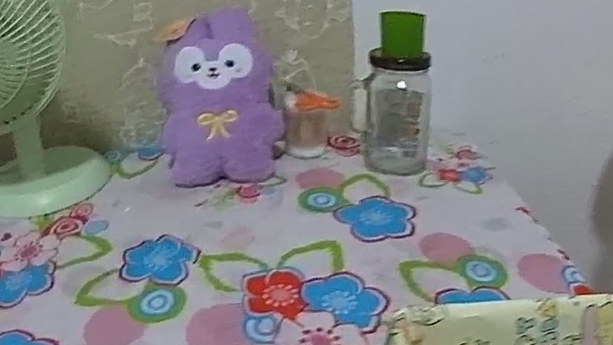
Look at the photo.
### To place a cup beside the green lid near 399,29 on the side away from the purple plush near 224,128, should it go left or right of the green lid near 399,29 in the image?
right

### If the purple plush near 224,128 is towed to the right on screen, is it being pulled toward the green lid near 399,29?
yes

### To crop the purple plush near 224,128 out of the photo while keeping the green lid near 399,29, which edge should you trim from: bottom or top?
bottom

